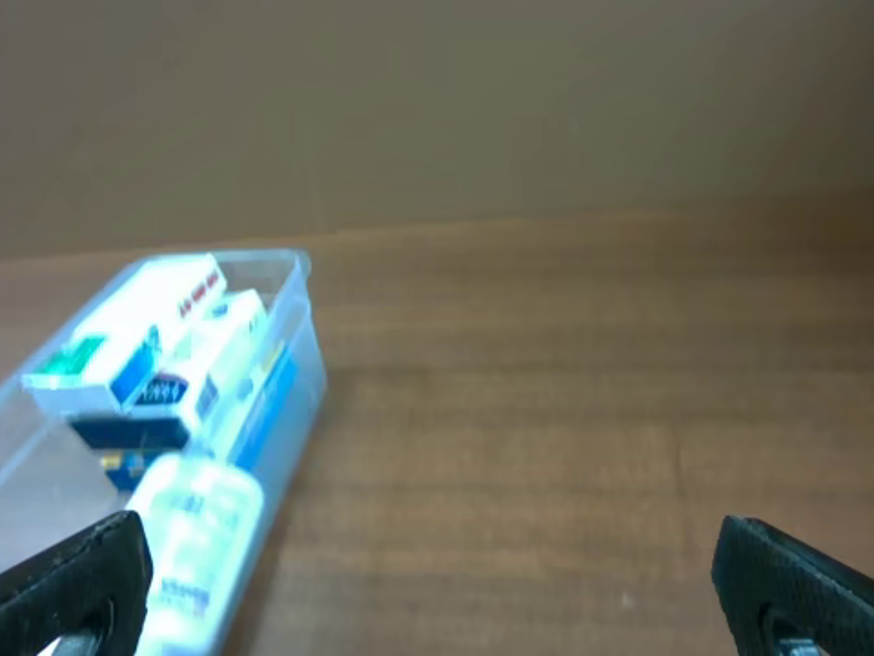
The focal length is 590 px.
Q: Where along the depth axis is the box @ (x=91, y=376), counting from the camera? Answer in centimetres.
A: 28.9 centimetres
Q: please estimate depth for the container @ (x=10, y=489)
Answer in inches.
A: 11.6 inches
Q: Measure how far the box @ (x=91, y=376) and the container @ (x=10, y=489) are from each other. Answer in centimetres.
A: 7.2 centimetres
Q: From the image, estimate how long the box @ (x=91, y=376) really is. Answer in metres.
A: 0.124 metres
